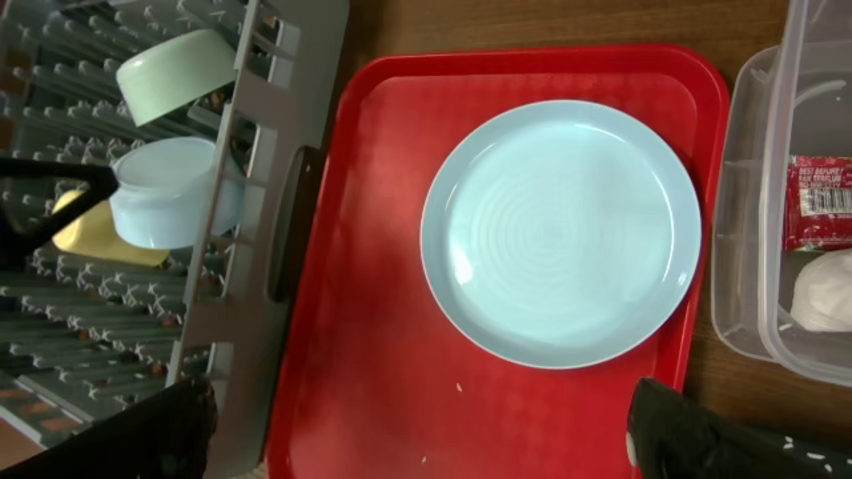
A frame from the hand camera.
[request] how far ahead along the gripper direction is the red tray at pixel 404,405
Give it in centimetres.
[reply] 18.4
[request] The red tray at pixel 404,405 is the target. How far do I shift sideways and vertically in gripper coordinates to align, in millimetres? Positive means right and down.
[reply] -16, 191
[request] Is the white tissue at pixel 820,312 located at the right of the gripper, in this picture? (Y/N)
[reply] Y.
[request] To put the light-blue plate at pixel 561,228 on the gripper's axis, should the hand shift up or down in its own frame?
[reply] down
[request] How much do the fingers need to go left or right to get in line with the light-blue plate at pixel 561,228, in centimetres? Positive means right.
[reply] 9.7
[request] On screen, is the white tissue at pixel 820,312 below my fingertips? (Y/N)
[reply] N.
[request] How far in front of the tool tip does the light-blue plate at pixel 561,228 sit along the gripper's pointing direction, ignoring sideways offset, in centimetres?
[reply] 21.1
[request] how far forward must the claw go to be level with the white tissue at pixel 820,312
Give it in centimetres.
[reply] 11.2
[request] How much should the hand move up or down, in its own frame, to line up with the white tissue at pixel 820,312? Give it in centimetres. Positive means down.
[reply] 5.3
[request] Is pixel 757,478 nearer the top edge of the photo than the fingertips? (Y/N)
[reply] N.
